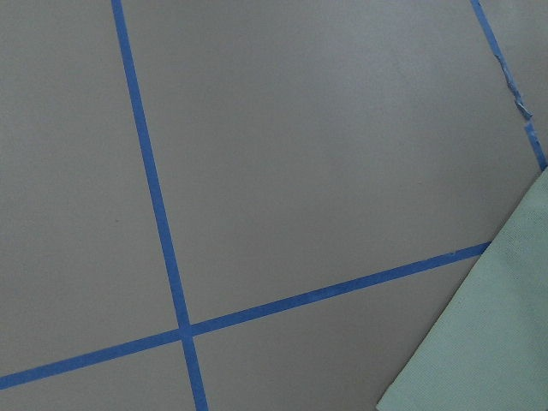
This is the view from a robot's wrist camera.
From where the picture was taken, pixel (131, 69) is about 0.401 metres away.
The camera sees pixel (378, 86) at a depth of 0.425 metres.
Relative to the camera, pixel (423, 65) sits at a depth of 0.437 metres.
The distance from pixel (120, 151) to pixel (388, 68) is 0.292 metres.
The range from the camera to pixel (279, 263) is 0.374 metres.
